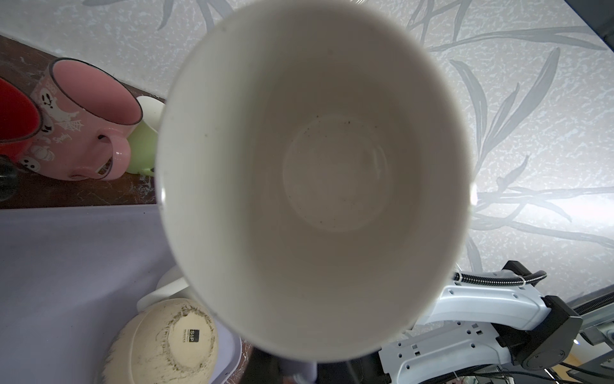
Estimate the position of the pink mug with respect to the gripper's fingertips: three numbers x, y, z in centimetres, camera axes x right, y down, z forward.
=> (-23.0, -12.2, 14.3)
